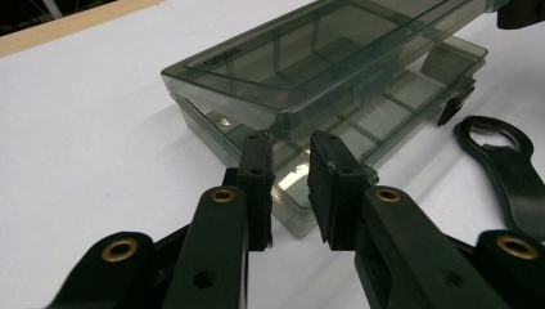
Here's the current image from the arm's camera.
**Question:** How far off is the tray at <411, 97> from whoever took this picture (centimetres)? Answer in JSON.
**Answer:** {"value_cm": 23.4}

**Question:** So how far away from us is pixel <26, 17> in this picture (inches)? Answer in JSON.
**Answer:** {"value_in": 58.0}

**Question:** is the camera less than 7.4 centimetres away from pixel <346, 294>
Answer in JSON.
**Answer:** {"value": false}

